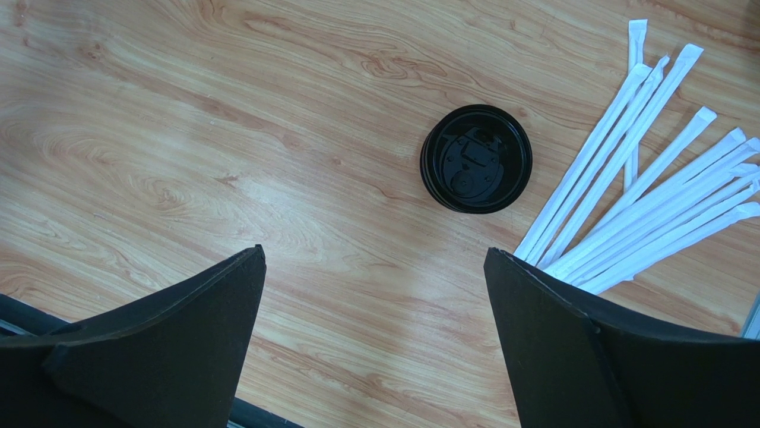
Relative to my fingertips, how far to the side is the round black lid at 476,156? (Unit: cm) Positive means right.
8.7
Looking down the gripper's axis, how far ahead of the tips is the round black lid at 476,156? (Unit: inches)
6.5
